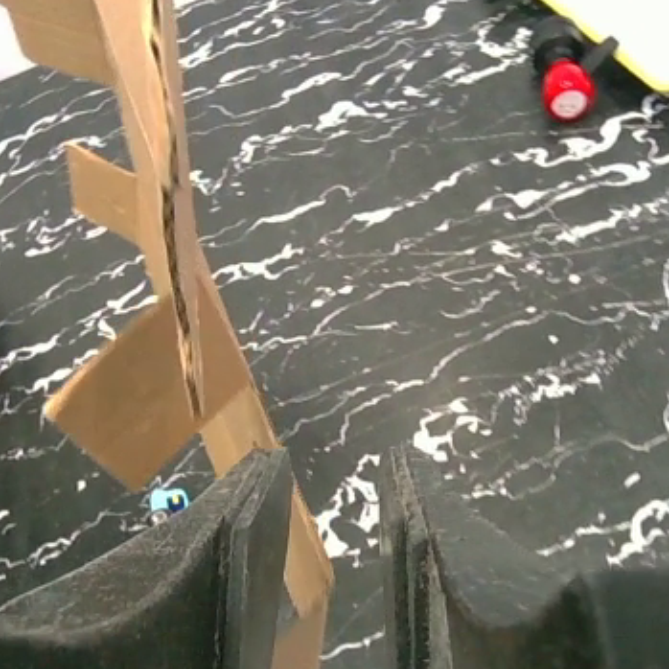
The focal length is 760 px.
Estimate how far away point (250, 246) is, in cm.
56.8
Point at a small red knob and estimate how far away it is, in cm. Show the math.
Location: (570, 92)
Edge pixels: (549, 69), (583, 113)
Span in the image = √((583 − 549)² + (113 − 69)²) = 56 px
Real span ≈ 4.1 cm
Depth = focal length × real span ÷ span in the image = 760 × 4.1 ÷ 56 = 55.6 cm
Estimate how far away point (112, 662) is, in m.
0.057
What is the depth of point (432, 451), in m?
0.447
